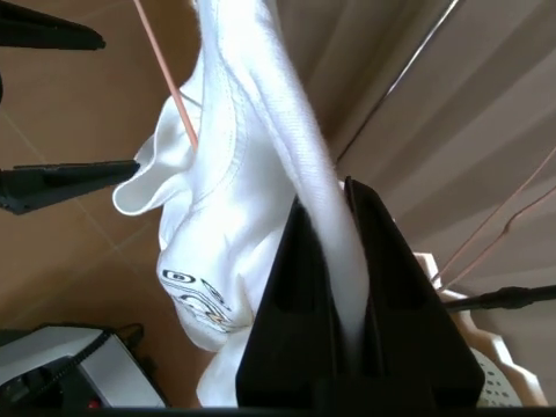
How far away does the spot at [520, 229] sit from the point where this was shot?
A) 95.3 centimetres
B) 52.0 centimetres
A)
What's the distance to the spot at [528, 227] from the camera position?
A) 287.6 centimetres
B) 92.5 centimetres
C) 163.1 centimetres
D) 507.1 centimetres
B)
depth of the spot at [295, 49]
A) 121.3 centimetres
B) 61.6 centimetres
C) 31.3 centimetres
A)
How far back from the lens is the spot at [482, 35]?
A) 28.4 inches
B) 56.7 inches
A)
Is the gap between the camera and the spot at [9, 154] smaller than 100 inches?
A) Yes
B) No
A)
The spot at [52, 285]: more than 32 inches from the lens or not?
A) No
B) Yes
B)
